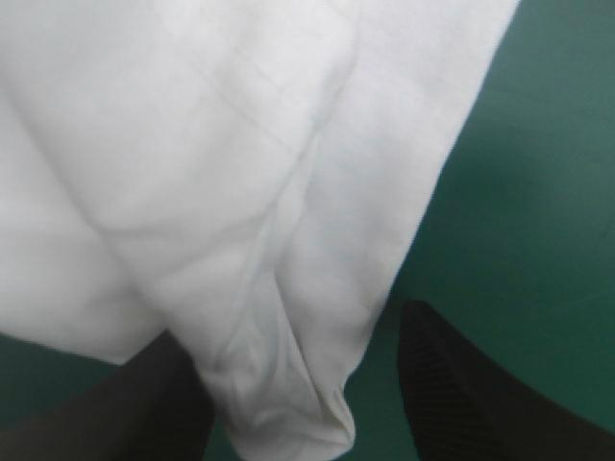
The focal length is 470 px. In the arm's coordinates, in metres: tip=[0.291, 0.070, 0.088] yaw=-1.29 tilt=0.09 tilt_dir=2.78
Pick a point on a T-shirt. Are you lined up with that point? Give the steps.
T-shirt: at (289, 404)
Spot straight below the gripper: (312, 326)
Gap right in the picture ≈ -0.005 m
Gap up in the picture ≈ -0.019 m
Picture right, in the arm's axes = (cos(yaw), sin(yaw)) = (cos(-1.29), sin(-1.29)) = (0.277, -0.961)
Picture up, in the arm's axes = (-sin(yaw), cos(yaw)) = (0.961, 0.277)
Move = gap right * picture right + gap up * picture up = -0.005 * (0.277, -0.961) + (-0.019) * (0.961, 0.277) = (-0.020, 0.000) m
Target = tip + move = (0.291, 0.070) + (-0.020, 0.000) = (0.271, 0.070) m
Distance to move = sqrt((-0.020)^2 + 0.000^2) = 0.02000 m
Lined up (within 0.02 m)? 0.02000 >= 0.02, so no
